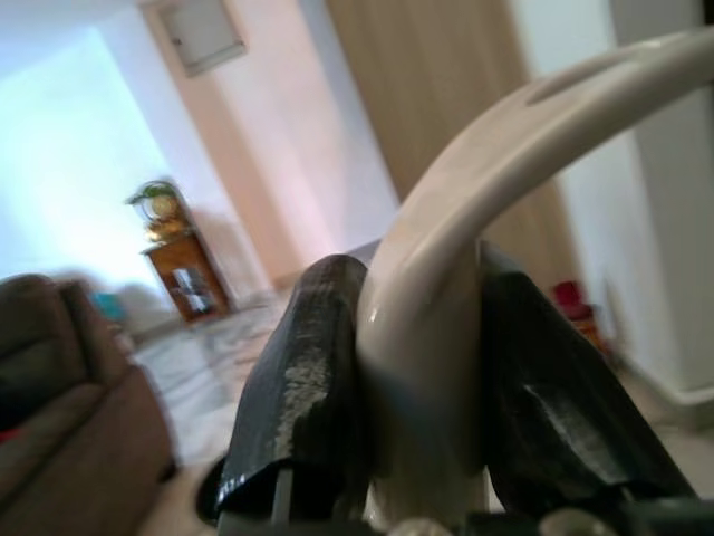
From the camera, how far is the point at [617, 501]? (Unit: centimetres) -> approximately 8.0 centimetres
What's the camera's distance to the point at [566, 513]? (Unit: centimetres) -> approximately 8.0 centimetres
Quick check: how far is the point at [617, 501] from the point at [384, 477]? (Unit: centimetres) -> approximately 4.4 centimetres
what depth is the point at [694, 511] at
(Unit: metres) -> approximately 0.073 metres
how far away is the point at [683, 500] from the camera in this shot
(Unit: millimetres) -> approximately 76 millimetres
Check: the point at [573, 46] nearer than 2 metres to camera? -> yes
